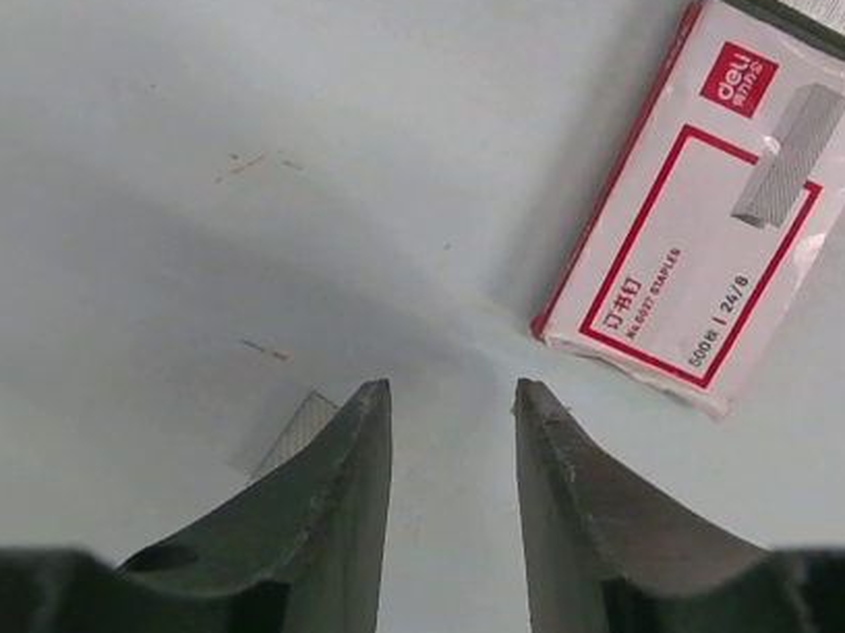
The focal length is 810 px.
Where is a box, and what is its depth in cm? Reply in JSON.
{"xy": [756, 137], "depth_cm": 13.5}
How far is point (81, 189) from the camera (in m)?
0.161
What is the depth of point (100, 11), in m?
0.152
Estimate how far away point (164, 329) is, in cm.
16.6
